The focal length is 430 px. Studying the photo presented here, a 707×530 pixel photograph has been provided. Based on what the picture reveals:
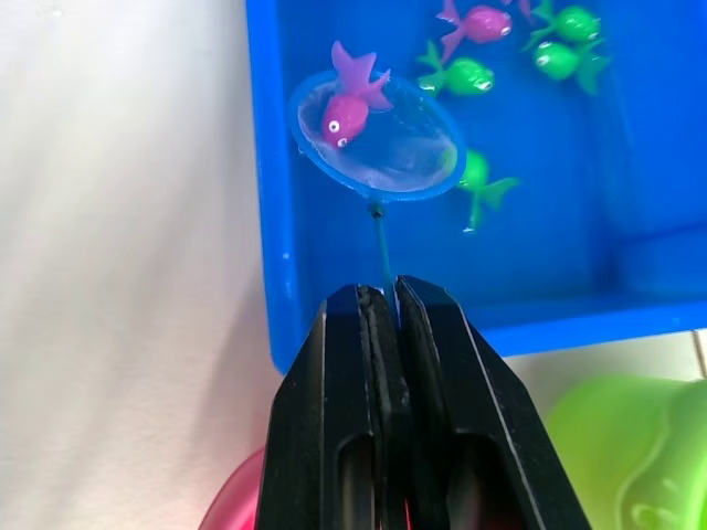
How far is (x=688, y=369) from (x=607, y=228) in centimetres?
9.3

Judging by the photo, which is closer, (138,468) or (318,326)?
(318,326)

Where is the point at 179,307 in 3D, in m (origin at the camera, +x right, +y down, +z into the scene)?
(-0.087, 0.023, 0.215)

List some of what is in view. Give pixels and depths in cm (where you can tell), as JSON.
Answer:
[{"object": "pink fish", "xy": [348, 107], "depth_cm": 17.0}, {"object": "net", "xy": [376, 137]}]

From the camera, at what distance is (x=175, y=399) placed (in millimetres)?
209

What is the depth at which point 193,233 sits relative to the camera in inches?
8.73

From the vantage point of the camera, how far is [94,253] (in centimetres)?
21.4

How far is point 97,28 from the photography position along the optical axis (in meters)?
0.23

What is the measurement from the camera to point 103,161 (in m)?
0.22

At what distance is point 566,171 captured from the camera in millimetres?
240

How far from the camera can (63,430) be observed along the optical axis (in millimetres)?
200

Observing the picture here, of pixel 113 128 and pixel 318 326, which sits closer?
pixel 318 326

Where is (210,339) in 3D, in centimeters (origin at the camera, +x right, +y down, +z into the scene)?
(-7.1, 3.9, 21.5)

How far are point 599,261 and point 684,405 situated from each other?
0.09m

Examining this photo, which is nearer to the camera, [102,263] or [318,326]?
[318,326]

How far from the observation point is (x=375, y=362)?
6.7cm

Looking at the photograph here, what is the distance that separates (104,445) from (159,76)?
0.616ft

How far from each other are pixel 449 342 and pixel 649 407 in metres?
0.16
